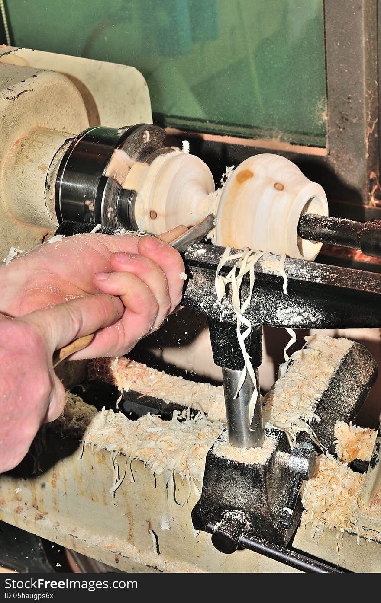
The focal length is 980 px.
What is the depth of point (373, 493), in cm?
71.6
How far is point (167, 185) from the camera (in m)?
0.812
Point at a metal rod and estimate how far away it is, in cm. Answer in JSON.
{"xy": [285, 555], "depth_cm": 68.7}
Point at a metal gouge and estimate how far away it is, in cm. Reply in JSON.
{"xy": [175, 244], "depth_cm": 71.2}
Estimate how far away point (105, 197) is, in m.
0.830
